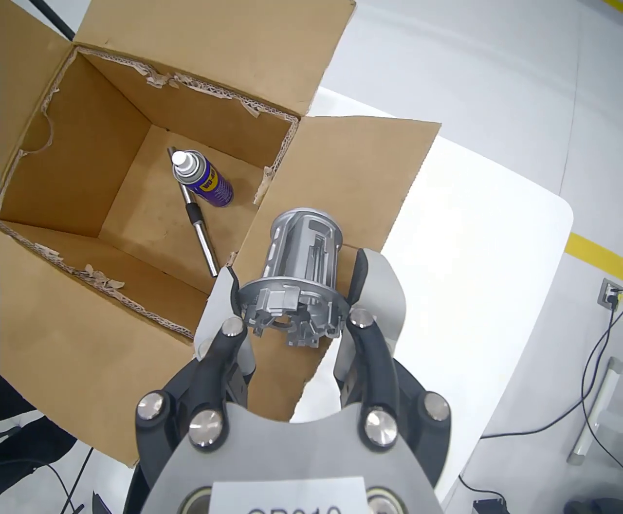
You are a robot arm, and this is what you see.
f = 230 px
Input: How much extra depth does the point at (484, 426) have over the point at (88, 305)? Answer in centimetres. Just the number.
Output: 12.4
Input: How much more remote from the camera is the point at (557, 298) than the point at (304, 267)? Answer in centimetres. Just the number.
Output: 82.4
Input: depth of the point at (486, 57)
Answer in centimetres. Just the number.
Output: 102.3
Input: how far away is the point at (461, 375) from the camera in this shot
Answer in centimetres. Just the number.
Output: 34.7
